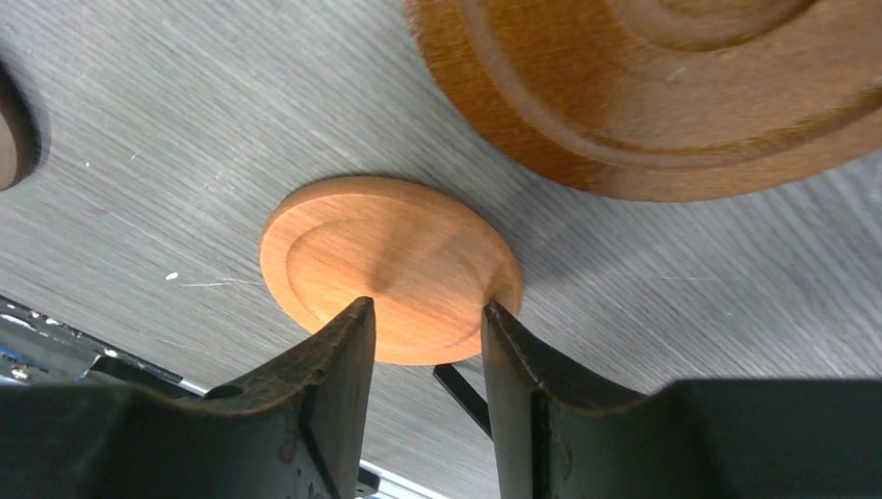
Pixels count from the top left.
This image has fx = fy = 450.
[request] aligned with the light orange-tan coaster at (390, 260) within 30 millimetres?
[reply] Yes
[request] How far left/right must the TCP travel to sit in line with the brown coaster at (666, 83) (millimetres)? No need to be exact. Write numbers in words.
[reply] Right by forty-eight millimetres
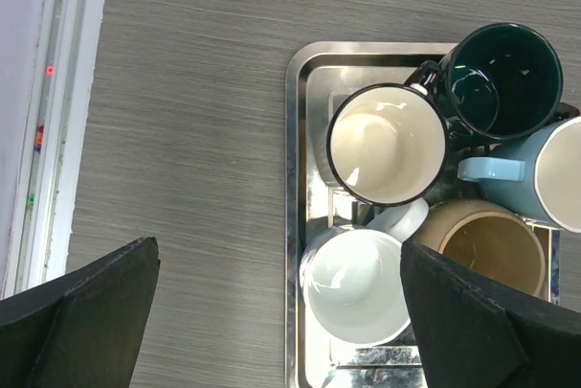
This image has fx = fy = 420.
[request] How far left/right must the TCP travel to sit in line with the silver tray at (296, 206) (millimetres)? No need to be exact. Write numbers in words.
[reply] Right by thirteen millimetres
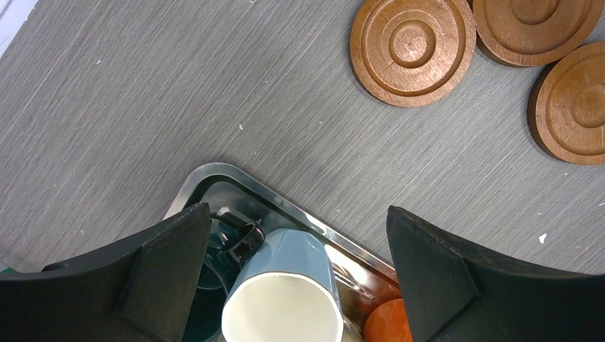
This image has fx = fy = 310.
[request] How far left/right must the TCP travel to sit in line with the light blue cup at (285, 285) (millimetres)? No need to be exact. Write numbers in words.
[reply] Left by nine millimetres
